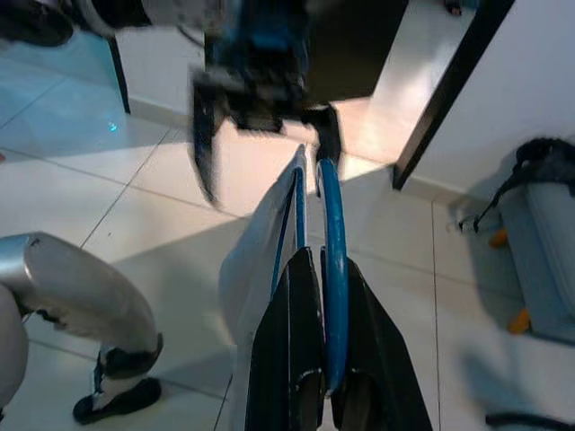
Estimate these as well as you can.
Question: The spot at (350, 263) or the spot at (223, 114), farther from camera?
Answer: The spot at (223, 114).

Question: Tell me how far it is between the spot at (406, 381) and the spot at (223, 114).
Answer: Around 8.4 in.

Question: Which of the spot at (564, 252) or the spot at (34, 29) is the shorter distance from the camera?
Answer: The spot at (34, 29).

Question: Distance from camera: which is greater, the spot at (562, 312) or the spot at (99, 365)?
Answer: The spot at (562, 312).

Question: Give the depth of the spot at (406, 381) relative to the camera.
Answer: Around 2.6 in.

